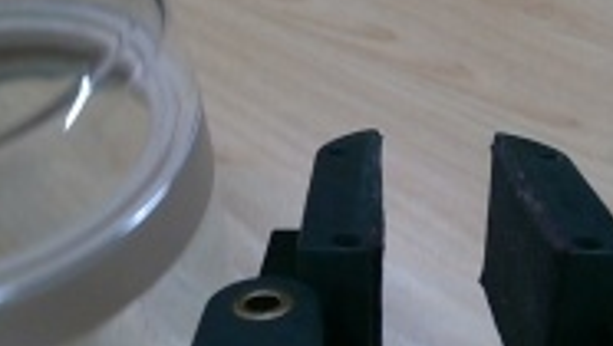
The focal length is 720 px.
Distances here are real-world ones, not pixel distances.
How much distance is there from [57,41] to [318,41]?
6.23 inches

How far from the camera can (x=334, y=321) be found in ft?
0.256

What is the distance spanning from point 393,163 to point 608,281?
17.8 centimetres

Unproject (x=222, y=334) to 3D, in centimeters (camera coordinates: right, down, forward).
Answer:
(-0.8, 1.5, 6.8)

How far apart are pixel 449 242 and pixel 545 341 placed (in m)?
0.149

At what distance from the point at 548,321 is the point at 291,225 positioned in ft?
0.524

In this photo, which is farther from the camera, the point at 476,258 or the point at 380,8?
the point at 380,8

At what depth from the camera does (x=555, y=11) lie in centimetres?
30.7

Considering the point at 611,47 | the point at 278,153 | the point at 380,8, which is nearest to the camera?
the point at 278,153

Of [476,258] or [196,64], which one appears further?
[196,64]

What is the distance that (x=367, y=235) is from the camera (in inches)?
3.13

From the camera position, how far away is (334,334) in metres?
0.079

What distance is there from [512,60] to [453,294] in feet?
0.386

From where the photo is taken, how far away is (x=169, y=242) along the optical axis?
0.416 feet

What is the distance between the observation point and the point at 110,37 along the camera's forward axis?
149 millimetres

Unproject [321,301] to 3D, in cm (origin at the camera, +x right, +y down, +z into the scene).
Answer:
(0.2, 1.4, 7.8)

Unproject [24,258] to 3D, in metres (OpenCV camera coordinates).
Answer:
(-0.043, 0.013, 0.116)

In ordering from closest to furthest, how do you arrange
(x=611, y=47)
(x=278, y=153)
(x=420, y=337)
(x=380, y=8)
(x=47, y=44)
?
(x=47, y=44) < (x=420, y=337) < (x=278, y=153) < (x=611, y=47) < (x=380, y=8)

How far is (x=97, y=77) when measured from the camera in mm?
139

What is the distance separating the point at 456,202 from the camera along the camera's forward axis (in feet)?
0.771

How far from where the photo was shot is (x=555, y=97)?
0.269 metres

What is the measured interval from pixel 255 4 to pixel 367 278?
0.259m
